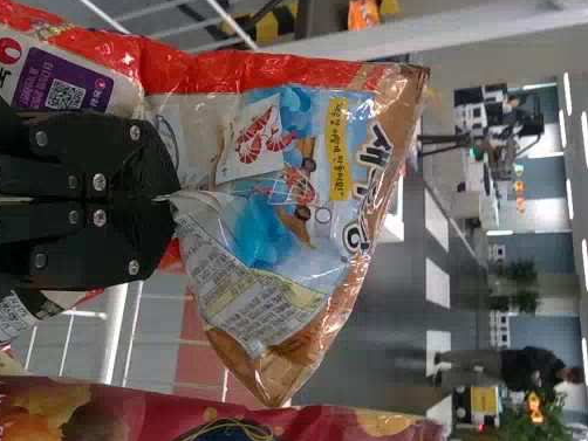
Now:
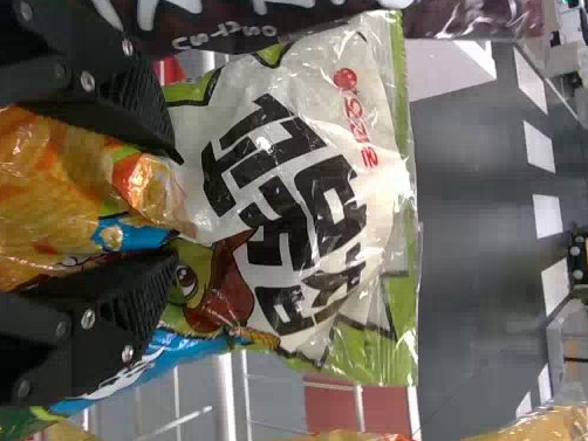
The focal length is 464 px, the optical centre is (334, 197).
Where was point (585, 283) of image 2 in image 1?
[466, 423]
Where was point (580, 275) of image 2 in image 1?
[463, 414]
